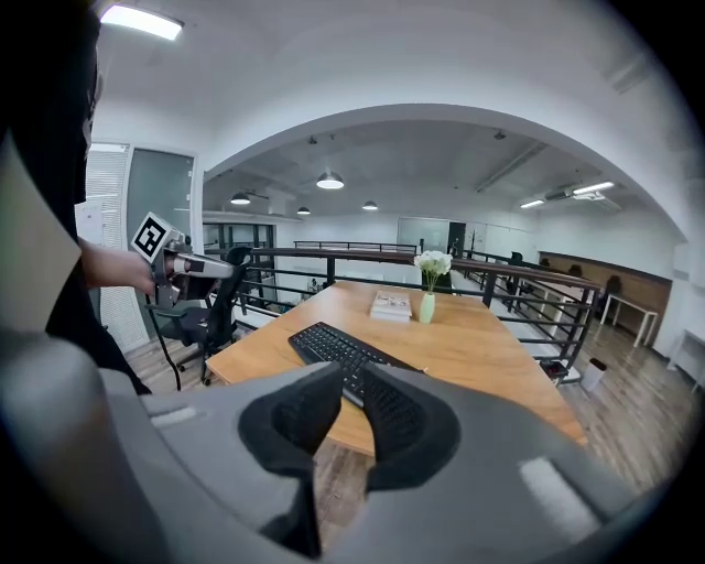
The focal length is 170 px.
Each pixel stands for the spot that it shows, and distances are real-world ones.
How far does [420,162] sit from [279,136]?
14.001 feet

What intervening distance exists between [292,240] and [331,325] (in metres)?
7.565

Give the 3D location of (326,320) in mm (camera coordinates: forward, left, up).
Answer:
(671, 113, -159)

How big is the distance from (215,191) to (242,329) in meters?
4.896

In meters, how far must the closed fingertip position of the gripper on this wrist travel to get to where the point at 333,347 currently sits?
0.381

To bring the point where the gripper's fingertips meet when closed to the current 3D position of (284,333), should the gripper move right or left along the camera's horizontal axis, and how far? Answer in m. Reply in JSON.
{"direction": "left", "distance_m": 0.241}

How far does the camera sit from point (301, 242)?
733.8 cm

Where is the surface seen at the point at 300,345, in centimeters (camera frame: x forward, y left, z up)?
(47.0, 16.2, -19.3)

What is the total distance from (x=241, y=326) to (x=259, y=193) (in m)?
5.046

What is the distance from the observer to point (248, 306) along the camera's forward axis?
207.8cm

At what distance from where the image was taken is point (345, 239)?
272.50 inches

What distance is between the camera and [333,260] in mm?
1425

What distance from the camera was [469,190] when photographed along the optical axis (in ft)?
16.312

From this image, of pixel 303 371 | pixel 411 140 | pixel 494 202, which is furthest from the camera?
pixel 494 202

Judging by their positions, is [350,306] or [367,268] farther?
[367,268]

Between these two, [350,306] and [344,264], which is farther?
[344,264]

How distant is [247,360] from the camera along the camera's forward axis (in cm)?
40.3

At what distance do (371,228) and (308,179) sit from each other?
301.3cm

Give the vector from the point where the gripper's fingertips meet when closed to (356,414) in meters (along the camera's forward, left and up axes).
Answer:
(0.177, -0.012, -0.216)

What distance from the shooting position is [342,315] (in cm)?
71.0

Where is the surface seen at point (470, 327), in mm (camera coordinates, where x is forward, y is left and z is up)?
(620, -505, -200)

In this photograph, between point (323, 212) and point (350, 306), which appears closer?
point (350, 306)

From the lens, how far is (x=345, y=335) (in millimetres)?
510

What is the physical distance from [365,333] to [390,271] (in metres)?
5.659

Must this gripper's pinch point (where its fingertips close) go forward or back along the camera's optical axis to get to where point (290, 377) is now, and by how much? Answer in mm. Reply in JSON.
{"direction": "back", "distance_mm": 32}

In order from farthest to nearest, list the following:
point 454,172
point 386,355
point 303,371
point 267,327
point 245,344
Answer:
point 454,172, point 267,327, point 245,344, point 386,355, point 303,371

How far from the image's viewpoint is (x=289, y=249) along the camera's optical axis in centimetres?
153.9
